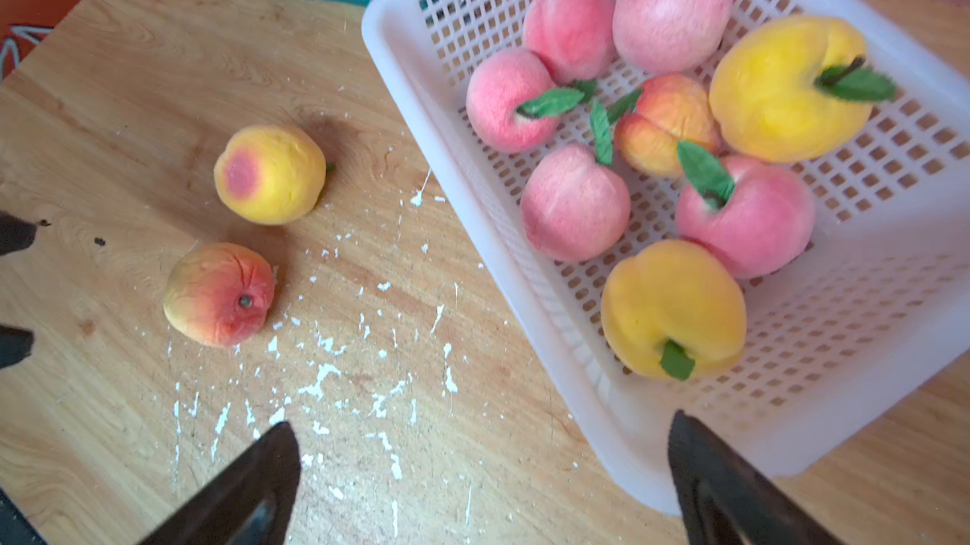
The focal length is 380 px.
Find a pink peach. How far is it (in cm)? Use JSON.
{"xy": [574, 202], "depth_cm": 24.5}
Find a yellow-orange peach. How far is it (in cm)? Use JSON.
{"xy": [217, 299], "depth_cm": 26.9}
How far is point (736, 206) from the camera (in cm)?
22.8
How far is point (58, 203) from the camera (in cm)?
39.4
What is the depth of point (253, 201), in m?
0.291
